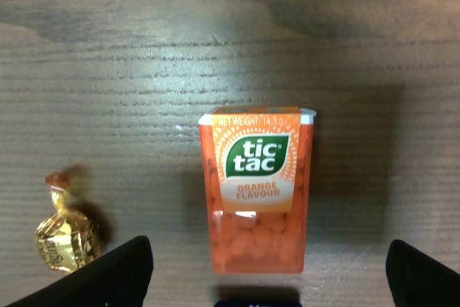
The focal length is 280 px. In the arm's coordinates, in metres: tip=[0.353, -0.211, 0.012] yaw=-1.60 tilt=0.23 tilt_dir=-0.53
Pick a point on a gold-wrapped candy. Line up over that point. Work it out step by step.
Gold-wrapped candy: at (66, 232)
Going straight down, the gripper lands at: (262, 243)
Error right in the picture: about -0.073 m
Error up in the picture: about 0.005 m
Picture right, in the arm's axes = (cos(yaw), sin(yaw)) = (cos(-1.60), sin(-1.60)) = (-0.029, -1.000)
Picture up, in the arm's axes = (-sin(yaw), cos(yaw)) = (1.000, -0.029)
Move = error right * picture right + error up * picture up = -0.073 * (-0.029, -1.000) + 0.005 * (1.000, -0.029) = (0.007, 0.073) m
Goal = tip + move = (0.353, -0.211) + (0.007, 0.073) = (0.360, -0.138) m
Distance to move = sqrt(0.007^2 + 0.073^2) = 0.073 m
Lined up before the move (within 0.02 m)? 0.073 >= 0.02, so no
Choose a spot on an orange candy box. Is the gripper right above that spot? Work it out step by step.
Orange candy box: at (255, 200)
Going straight down, the gripper lands at: (262, 243)
Error right in the picture: about -0.002 m
Error up in the picture: about 0.018 m
Picture right, in the arm's axes = (cos(yaw), sin(yaw)) = (cos(-1.60), sin(-1.60)) = (-0.029, -1.000)
Picture up, in the arm's axes = (-sin(yaw), cos(yaw)) = (1.000, -0.029)
Move = error right * picture right + error up * picture up = -0.002 * (-0.029, -1.000) + 0.018 * (1.000, -0.029) = (0.018, 0.001) m
Goal = tip + move = (0.353, -0.211) + (0.018, 0.001) = (0.371, -0.210) m
Distance to move = sqrt(0.018^2 + 0.001^2) = 0.018 m
Lined up (within 0.02 m)? 0.018 < 0.02, so yes
